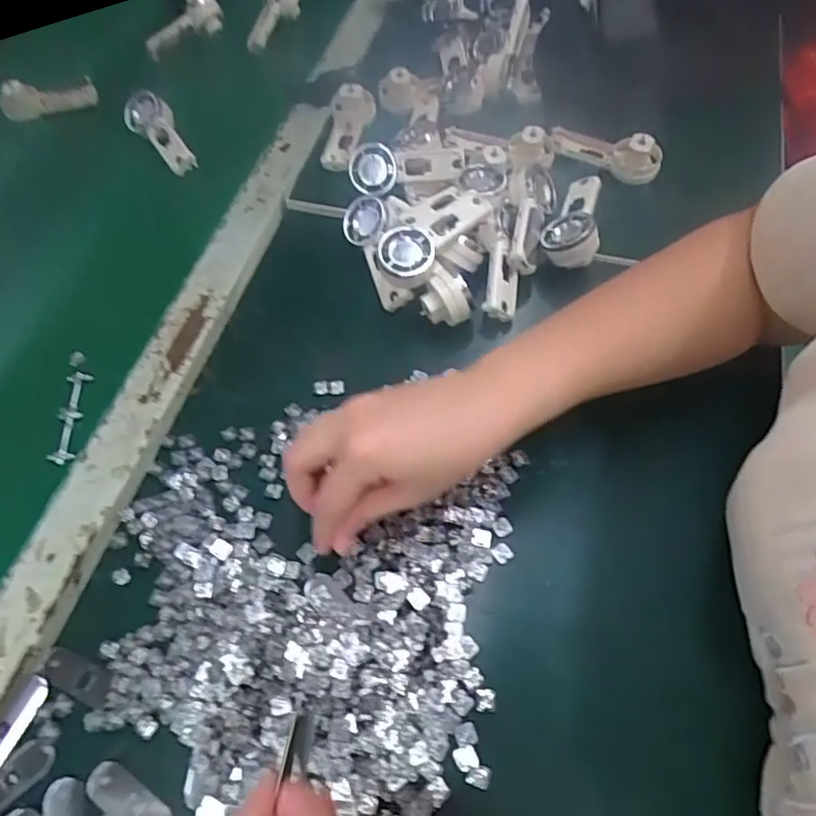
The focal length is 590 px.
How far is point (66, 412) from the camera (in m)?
0.423
